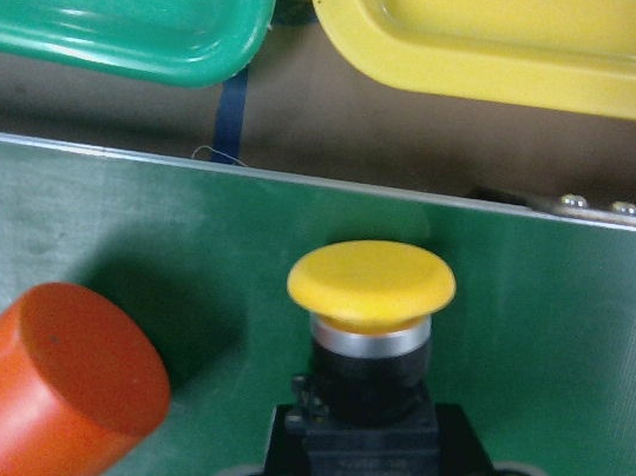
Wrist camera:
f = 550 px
The point at 149,21 vs the point at 190,368: is the first one farther from the camera? (Y/N)
Answer: Y.
The point at 61,196 is less than 25 cm from camera, true? (Y/N)
Answer: Y.
Please tell me the depth of the point at 405,384 as seen from the camera. (in cm)
Answer: 13.0 cm.
What's the depth of the point at 572,136 in this frame in cm?
Answer: 20.8 cm.
What's the distance to the point at 315,285 from the camera position in cm?
Answer: 12.7 cm.
